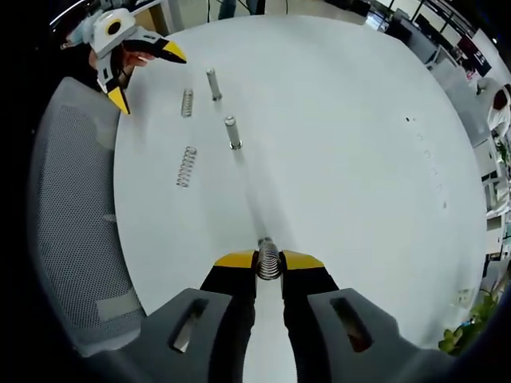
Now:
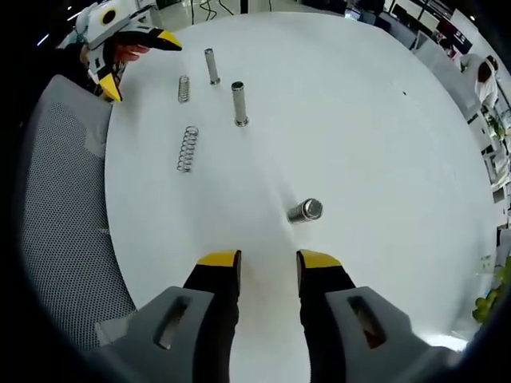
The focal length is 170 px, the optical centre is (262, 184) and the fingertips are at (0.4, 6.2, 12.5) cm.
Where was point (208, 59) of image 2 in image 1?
[210, 79]
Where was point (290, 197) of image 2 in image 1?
[278, 214]
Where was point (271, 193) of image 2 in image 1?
[260, 209]
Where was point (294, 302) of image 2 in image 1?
[277, 304]
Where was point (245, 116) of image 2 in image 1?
[239, 142]
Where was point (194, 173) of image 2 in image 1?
[192, 187]
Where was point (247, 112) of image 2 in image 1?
[242, 135]
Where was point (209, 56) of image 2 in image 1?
[211, 77]
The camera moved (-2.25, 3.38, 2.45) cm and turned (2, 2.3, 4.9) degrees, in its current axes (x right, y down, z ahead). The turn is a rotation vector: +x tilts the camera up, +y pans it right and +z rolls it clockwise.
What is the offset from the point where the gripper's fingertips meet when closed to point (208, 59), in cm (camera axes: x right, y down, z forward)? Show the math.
Match in image 1: (210, 79)
Lens distortion: too large to triangulate
Estimated depth ~ 17.0 cm
Right of the camera ~ -7.0 cm
Down from the camera ~ -16.4 cm
Offset = (right, down, depth) - fingertips = (-7.0, -16.4, 17.0) - (0.4, 6.2, 12.5) = (-7.4, -22.6, 4.5) cm
Would the fingertips close on that exact spot? no
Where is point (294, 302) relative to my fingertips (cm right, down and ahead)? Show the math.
Match in image 1: (277, 304)
Lens distortion: too large to triangulate
Estimated depth ~ 13.1 cm
Right of the camera ~ 3.1 cm
Down from the camera ~ 11.3 cm
Offset = (right, down, depth) - fingertips = (3.1, 11.3, 13.1) - (0.4, 6.2, 12.5) = (2.7, 5.1, 0.6) cm
Would the fingertips close on that exact spot? no
